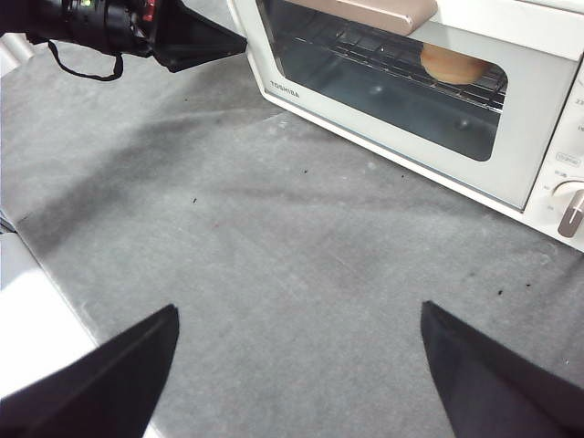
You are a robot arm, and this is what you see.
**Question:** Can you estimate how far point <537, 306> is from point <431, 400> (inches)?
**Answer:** 4.3 in.

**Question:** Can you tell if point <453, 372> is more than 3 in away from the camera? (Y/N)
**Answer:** Y.

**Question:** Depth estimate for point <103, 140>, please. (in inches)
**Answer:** 21.5 in.

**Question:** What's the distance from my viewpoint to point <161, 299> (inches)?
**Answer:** 15.5 in.

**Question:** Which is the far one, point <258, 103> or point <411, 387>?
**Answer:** Point <258, 103>.

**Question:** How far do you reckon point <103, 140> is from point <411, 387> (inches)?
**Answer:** 18.7 in.

